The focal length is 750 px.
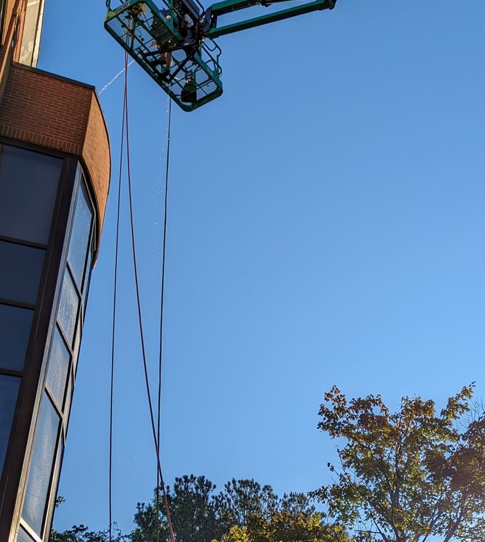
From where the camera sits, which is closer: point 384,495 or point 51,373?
point 51,373

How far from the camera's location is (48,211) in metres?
11.0

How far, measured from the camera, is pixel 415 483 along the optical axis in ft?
75.1

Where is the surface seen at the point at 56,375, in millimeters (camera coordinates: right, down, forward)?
(-2622, 1460, 10650)

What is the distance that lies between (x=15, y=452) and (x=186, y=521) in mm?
46151

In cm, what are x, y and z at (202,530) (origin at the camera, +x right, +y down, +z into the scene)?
(-275, 1776, 5275)

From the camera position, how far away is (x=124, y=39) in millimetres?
13582

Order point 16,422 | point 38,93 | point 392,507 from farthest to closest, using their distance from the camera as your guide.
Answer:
point 392,507 → point 38,93 → point 16,422

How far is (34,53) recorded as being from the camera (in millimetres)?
18244

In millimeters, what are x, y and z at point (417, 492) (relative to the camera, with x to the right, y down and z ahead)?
(5227, 6565, 22788)

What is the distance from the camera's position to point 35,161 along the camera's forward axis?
11.3 m

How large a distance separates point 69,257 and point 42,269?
2.42ft

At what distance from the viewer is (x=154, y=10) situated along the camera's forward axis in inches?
513

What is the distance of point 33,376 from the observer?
31.7 feet

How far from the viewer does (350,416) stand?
2441cm

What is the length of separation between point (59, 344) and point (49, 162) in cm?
282

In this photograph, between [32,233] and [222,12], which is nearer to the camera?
[32,233]

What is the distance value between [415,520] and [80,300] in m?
15.0

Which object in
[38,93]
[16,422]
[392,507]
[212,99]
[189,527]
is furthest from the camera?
[189,527]

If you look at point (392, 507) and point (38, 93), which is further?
point (392, 507)

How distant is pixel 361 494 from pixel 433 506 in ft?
6.96

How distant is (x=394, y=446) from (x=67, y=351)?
48.0 ft

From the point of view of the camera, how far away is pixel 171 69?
13864 mm
